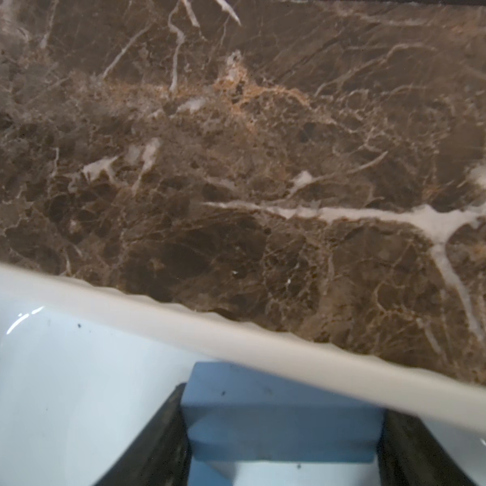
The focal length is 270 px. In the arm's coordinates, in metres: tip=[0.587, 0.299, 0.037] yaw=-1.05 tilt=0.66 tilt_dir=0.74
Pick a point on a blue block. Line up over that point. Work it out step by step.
Blue block: at (281, 403)
Spot straight below the gripper: (285, 396)
Gap right in the image ≈ 0.002 m
Gap up in the image ≈ 0.005 m, ignoring height (the point only appears below the landing spot because of the viewpoint)
Image right, in the arm's axes = (cos(yaw), sin(yaw)) = (cos(-1.05), sin(-1.05)) = (0.498, -0.867)
Image up, in the arm's axes = (-sin(yaw), cos(yaw)) = (0.867, 0.498)
Move = gap right * image right + gap up * image up = 0.002 * (0.498, -0.867) + 0.005 * (0.867, 0.498) = (0.005, 0.001) m
New position = tip + move = (0.587, 0.299) + (0.005, 0.001) = (0.592, 0.300) m
Length of the move = sqrt(0.005^2 + 0.001^2) = 0.005 m
Already lined up (within 0.02 m)? 0.005 < 0.02, so yes
